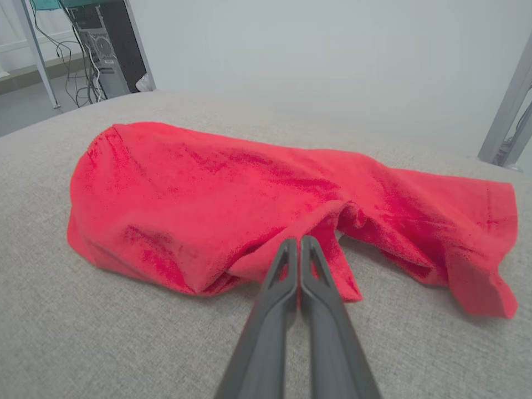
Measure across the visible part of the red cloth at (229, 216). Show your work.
True size: about 26.7 cm
Edge pixels: (70, 193), (502, 258)
Apparent size = sqrt((502 - 70)^2 + (258 - 193)^2) = 437 px
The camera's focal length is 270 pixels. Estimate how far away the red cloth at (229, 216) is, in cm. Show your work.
Depth = focal length * true size / apparent size = 270 * 26.7 / 437 = 16.5 cm
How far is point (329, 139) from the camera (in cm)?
32.4
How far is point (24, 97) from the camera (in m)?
1.59
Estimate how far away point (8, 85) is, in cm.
163.5
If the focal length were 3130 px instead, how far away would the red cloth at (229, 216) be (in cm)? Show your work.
Depth = focal length * true size / apparent size = 3130 * 26.7 / 437 = 191.2 cm
